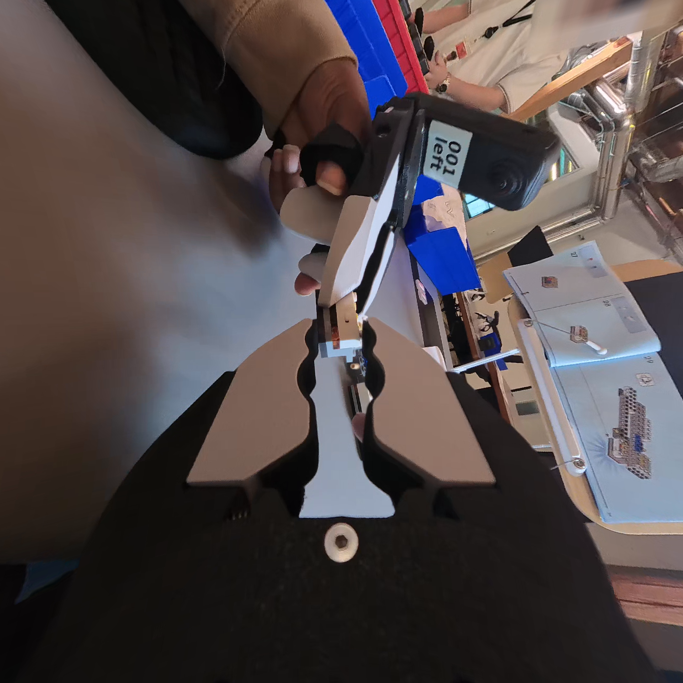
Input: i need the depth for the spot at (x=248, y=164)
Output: Its depth is about 22.7 centimeters.
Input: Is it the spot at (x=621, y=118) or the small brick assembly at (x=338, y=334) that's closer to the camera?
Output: The small brick assembly at (x=338, y=334) sits closer.
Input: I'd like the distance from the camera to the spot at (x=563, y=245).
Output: Roughly 451.1 centimeters.
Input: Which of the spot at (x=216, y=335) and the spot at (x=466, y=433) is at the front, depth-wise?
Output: The spot at (x=466, y=433).
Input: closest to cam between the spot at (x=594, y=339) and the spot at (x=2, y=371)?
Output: The spot at (x=2, y=371) is closer.
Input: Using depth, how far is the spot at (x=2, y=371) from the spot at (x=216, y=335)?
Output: Looks like 7.9 centimeters.
